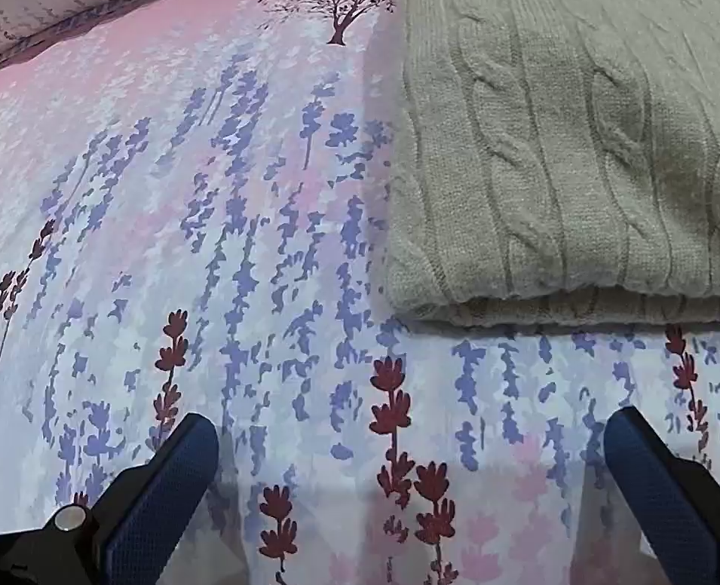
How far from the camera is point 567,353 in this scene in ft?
0.38

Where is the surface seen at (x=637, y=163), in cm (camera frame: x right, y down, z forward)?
(6.3, -3.0, 9.0)

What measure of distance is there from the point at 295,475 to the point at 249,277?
0.194ft

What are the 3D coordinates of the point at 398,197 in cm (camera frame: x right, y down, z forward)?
(0.9, -2.2, 10.9)

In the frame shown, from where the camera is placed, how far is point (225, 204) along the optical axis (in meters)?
0.15

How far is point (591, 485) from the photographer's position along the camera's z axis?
9.6 cm

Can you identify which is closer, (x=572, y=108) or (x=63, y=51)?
(x=572, y=108)

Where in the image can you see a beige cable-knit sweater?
(655, 149)

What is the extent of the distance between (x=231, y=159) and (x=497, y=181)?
0.338ft

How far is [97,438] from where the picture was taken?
119mm

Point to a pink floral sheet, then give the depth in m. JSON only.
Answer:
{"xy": [150, 247], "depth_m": 0.147}

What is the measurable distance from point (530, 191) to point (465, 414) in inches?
2.18

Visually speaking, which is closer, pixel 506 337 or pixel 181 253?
pixel 506 337

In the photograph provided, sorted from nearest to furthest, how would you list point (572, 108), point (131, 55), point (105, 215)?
point (572, 108) < point (105, 215) < point (131, 55)

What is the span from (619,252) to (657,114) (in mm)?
34

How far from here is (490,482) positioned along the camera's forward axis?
100 mm

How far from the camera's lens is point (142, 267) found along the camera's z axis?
0.472 ft

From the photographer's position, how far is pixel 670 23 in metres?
0.10

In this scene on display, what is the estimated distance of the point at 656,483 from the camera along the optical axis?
73 mm
